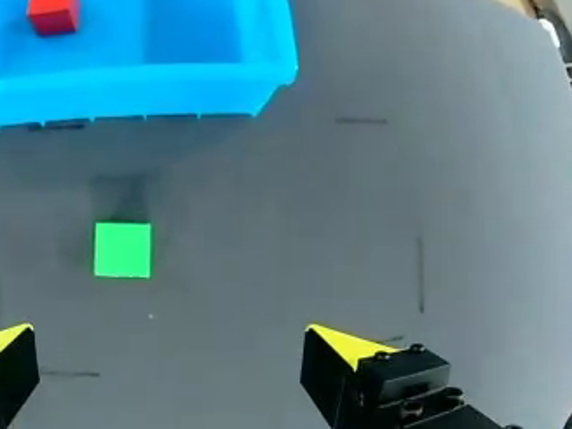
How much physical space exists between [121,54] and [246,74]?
0.356 ft

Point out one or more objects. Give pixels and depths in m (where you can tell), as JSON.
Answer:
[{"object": "blue plastic box", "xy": [220, 60]}, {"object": "green cube", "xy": [122, 250], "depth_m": 0.181}, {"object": "red cube", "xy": [51, 6], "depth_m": 0.174}]

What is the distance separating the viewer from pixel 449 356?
10.95 inches

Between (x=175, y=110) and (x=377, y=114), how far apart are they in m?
0.153

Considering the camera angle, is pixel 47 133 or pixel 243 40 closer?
pixel 47 133

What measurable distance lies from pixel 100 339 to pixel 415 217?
23.9 centimetres

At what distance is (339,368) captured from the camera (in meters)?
0.093

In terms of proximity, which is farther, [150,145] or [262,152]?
[262,152]

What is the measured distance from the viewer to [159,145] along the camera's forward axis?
0.723ft

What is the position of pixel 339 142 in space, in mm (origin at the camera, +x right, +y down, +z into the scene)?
(39, -51, 260)

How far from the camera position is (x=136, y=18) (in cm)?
22.1

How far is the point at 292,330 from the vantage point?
23.6 centimetres

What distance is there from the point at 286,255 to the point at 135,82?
0.141 metres

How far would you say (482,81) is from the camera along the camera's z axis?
32.4 cm

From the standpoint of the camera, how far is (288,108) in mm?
250

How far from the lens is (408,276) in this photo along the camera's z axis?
0.881 ft

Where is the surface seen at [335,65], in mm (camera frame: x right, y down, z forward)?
(43, -112, 267)
